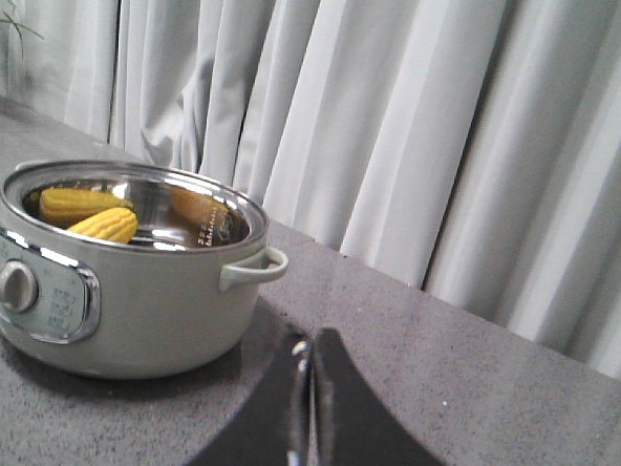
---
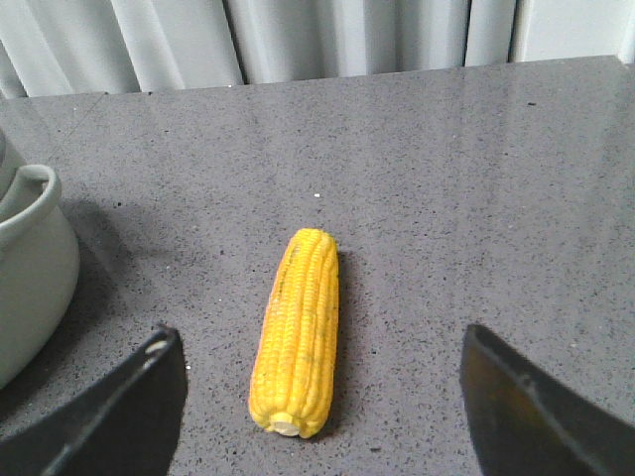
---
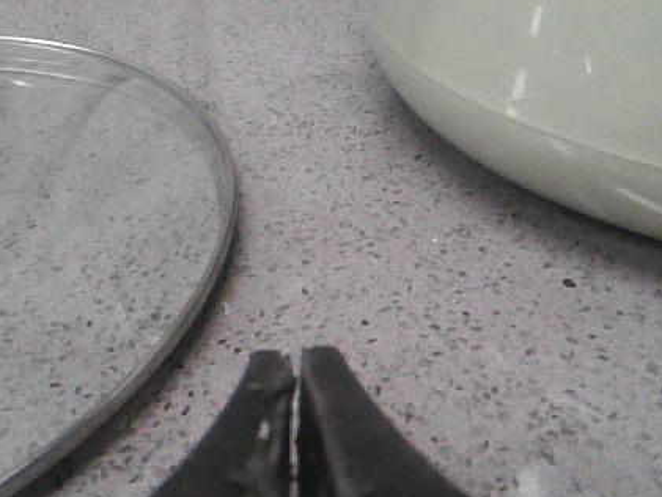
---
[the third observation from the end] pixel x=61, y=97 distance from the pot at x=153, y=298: 105.6 centimetres
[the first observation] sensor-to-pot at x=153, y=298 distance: 40.5 centimetres
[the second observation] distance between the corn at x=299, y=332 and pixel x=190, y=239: 19.4 centimetres
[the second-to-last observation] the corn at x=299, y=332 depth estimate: 30.1 centimetres
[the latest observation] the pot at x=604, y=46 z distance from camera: 17.8 centimetres
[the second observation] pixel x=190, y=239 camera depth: 45.2 centimetres
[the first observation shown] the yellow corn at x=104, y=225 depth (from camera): 51.7 centimetres
